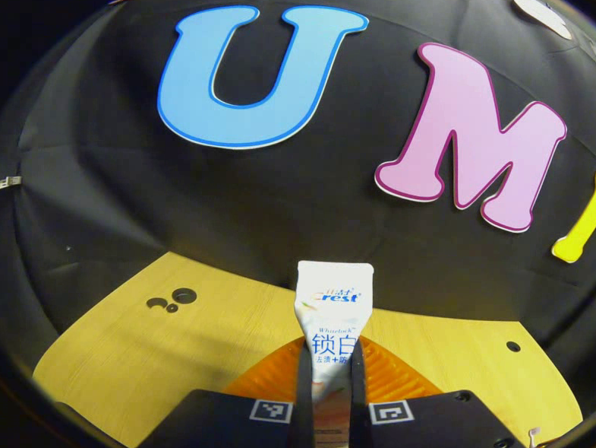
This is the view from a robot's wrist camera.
- How far off is the point at x=488, y=192 from whoever took this picture?
A) 42.5 centimeters
B) 30.3 centimeters
- B
- Compare the depth of the point at x=521, y=208 and the point at x=511, y=323. Which is farther?
A) the point at x=511, y=323
B) the point at x=521, y=208
- A
- I'd like to know the distance between the point at x=381, y=334 and the point at x=521, y=208.
A) 86.3 centimeters
B) 58.9 centimeters
C) 40.2 centimeters
D) 126.3 centimeters
- C
